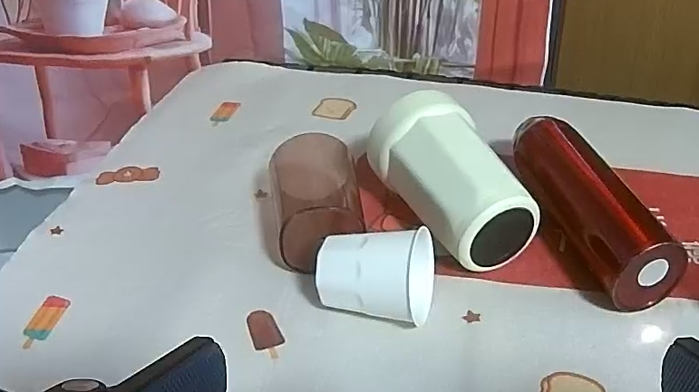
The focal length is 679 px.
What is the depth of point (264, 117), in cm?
67.7
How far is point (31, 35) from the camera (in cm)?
89.4
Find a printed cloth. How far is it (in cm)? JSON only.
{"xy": [363, 385], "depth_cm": 40.3}
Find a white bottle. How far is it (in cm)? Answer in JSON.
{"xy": [449, 186], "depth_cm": 47.8}
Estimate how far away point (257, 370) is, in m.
0.41
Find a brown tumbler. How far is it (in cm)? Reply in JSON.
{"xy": [314, 209], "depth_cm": 46.0}
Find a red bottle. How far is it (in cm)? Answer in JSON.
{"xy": [595, 223], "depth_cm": 48.7}
